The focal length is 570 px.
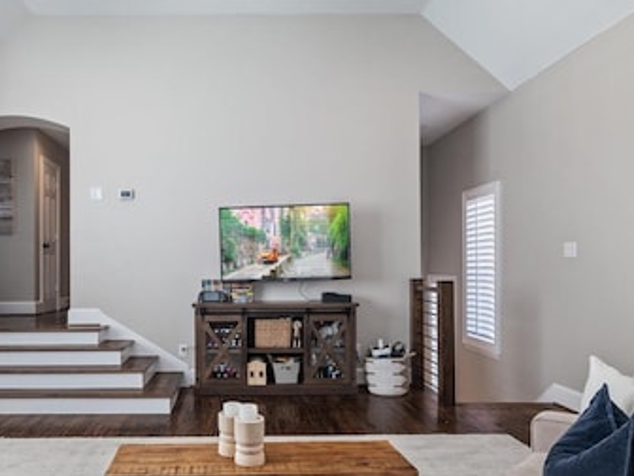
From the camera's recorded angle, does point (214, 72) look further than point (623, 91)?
Yes

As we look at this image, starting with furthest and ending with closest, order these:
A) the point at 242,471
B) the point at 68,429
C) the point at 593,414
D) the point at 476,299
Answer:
the point at 476,299 > the point at 68,429 > the point at 242,471 > the point at 593,414

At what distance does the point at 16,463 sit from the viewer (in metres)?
3.13

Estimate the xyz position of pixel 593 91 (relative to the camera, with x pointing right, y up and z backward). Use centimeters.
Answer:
(198, 107, -454)

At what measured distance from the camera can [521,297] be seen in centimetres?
551

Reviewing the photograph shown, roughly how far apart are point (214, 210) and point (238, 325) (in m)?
1.19

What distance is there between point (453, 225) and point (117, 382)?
4.33 metres

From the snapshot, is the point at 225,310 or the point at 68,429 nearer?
the point at 68,429

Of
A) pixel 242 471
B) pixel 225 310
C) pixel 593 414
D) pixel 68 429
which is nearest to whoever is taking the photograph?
pixel 593 414

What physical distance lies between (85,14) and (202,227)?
7.80 ft

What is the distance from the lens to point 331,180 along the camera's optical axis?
566cm

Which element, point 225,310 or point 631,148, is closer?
point 631,148

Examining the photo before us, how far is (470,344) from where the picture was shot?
258 inches

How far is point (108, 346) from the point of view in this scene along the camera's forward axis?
16.2 ft

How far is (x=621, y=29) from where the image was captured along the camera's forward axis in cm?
425

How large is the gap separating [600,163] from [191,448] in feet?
11.8

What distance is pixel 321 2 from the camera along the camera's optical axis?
544 cm

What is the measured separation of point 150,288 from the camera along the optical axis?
538cm

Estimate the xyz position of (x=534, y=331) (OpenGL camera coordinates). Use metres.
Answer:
(1.86, -0.83, -5.28)

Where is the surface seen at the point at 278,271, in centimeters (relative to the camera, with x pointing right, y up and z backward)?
(-39, -32, -531)

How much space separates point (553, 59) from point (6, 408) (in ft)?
17.4

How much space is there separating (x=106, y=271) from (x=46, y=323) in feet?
2.91

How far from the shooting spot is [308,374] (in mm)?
5124
